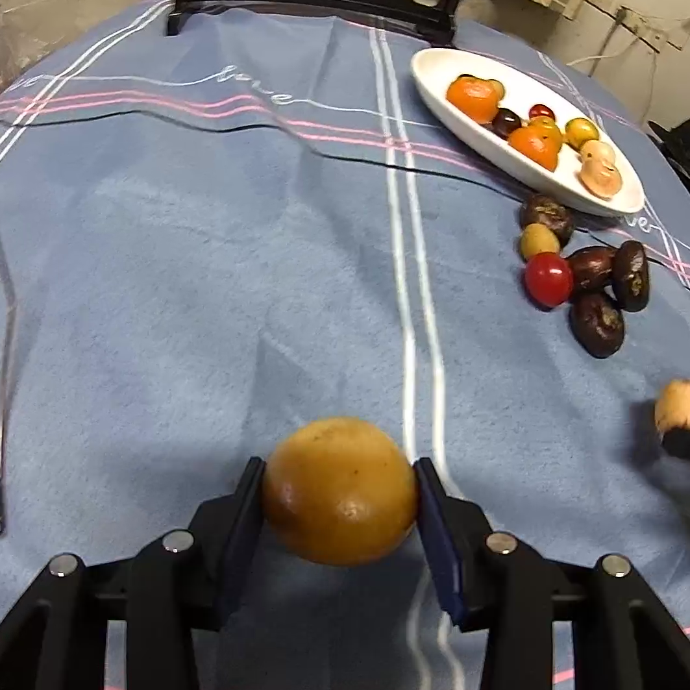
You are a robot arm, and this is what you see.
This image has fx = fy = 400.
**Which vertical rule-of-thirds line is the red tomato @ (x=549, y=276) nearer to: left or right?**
right

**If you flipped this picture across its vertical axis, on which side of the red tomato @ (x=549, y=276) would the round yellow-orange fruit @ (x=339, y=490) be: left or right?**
right

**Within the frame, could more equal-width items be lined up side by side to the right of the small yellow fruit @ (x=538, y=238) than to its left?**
no

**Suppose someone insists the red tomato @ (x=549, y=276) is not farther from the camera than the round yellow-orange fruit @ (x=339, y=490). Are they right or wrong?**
wrong

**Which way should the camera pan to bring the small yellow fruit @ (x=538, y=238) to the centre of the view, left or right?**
right

